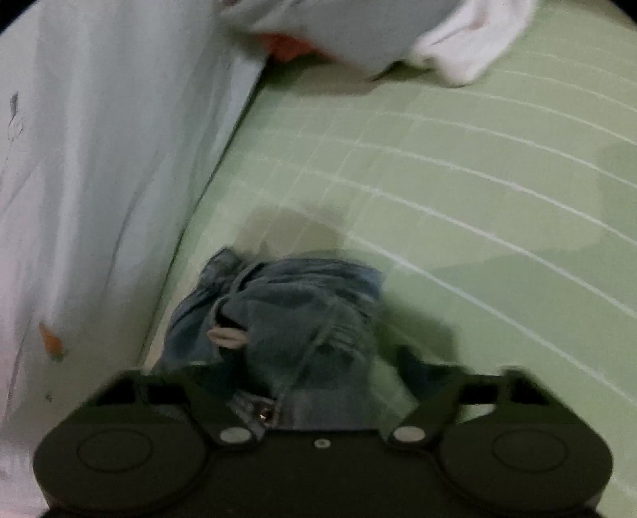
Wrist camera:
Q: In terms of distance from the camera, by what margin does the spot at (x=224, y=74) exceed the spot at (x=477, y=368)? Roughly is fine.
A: 18 centimeters
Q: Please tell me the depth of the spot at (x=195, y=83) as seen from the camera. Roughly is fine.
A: 29 centimeters
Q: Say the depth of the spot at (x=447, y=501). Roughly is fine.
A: 4 centimeters
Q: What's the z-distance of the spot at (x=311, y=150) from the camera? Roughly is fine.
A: 30 centimeters
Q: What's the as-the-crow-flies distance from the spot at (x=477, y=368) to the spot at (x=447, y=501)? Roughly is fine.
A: 13 centimeters
